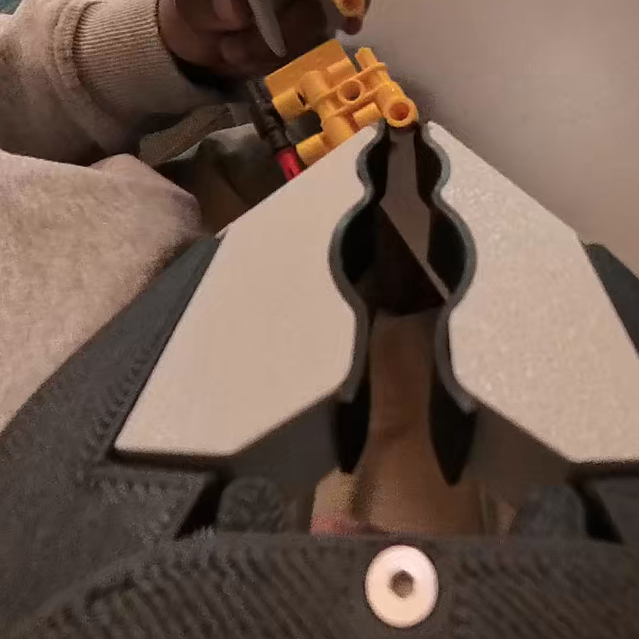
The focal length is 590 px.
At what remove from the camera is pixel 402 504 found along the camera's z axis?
0.727ft

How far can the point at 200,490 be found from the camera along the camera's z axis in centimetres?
6.9

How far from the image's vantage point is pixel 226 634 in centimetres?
5.6

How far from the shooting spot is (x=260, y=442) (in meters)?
0.072

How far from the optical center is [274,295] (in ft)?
0.286

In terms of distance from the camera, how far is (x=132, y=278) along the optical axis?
24.7 centimetres
